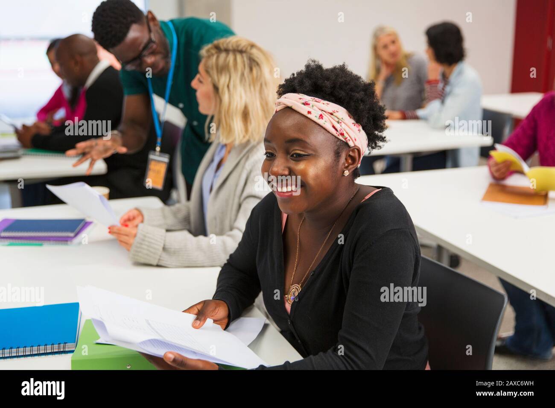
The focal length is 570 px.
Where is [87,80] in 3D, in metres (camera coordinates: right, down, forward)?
(-1.16, -0.75, 3.46)

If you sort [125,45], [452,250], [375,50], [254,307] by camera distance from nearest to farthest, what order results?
[254,307]
[452,250]
[125,45]
[375,50]

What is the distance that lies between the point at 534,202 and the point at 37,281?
180 cm

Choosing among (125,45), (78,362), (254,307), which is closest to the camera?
(78,362)

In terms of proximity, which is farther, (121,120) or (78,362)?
(121,120)

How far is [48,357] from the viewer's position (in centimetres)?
129

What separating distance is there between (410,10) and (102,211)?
16.9 ft

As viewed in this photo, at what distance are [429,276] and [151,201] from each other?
1379mm

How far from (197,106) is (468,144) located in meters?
1.76

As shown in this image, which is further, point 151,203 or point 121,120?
point 121,120

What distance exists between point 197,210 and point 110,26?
792 millimetres

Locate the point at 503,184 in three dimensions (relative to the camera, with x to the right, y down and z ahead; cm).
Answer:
(98, -8, 246)

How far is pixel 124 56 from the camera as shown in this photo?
230 cm

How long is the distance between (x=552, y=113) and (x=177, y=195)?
200 centimetres

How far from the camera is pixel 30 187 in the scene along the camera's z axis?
3.54m

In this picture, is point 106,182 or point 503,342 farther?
point 106,182

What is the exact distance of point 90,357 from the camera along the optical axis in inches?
47.3

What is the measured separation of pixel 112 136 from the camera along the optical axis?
2711mm

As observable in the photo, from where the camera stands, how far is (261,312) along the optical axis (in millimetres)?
1665

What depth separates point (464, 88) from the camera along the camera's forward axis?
12.1 ft

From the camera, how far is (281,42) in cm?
550

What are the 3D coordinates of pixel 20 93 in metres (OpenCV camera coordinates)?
(-2.48, -1.07, 5.49)

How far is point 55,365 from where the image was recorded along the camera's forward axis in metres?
1.27
